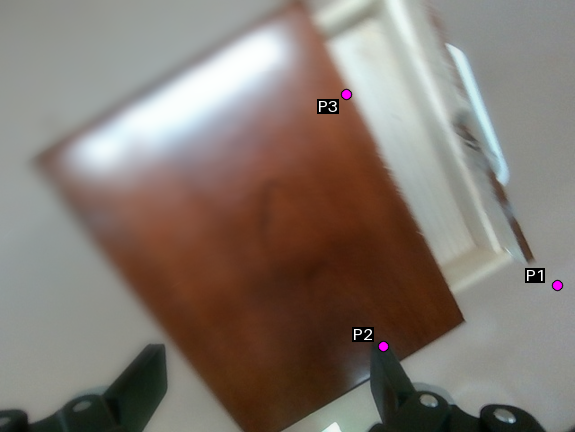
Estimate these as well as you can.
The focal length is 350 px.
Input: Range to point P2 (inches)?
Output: 5.6 inches
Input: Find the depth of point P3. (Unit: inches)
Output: 11.6 inches
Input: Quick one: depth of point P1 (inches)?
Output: 23.7 inches
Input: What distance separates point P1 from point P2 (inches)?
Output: 24.8 inches
